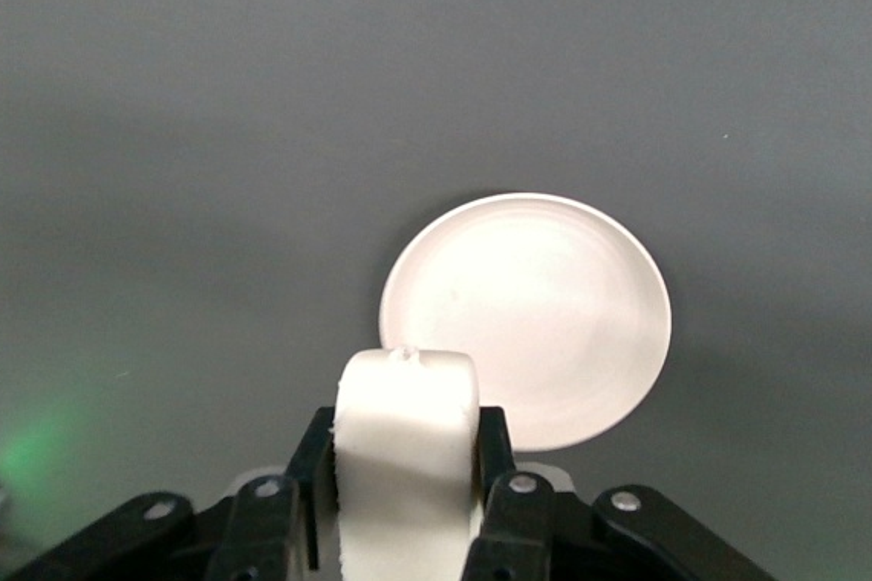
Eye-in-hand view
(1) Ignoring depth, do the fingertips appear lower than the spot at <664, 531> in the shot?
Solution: No.
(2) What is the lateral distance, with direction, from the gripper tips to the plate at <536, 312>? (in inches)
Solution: Best guess: 2.8 inches right.
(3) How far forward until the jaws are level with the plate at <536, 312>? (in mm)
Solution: 257 millimeters more.
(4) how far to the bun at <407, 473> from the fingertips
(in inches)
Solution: 1.1 inches.
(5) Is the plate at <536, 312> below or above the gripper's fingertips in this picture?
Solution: In the picture, the plate at <536, 312> is above the gripper's fingertips.
